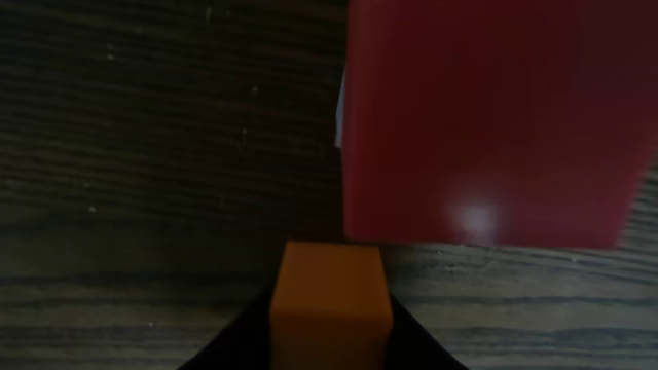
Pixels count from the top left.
| the small orange cube located at (x=331, y=296) range from camera | 73 mm. |
| which farther pixel (x=152, y=323) or the red cube located at (x=494, y=122) | Pixel (x=152, y=323). |
| estimated depth of pixel (x=344, y=21) | 71 mm. |
| pixel (x=196, y=102) depth estimate | 79 mm. |
| depth order pixel (x=173, y=335) vs pixel (x=184, y=156) - farther | Pixel (x=173, y=335). |
| d(the small orange cube located at (x=331, y=296), the red cube located at (x=494, y=122)) | 47 mm. |
